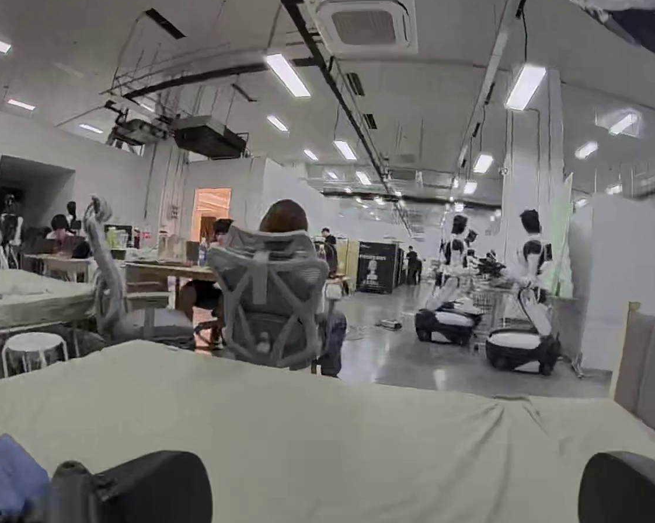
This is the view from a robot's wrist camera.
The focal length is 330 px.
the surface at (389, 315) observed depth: 16.8 ft
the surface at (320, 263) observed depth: 4.3 ft
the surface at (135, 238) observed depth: 9.8 ft
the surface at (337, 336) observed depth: 6.7 ft
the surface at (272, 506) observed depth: 1.5 ft
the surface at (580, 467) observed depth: 1.6 ft
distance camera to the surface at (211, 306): 9.5 ft
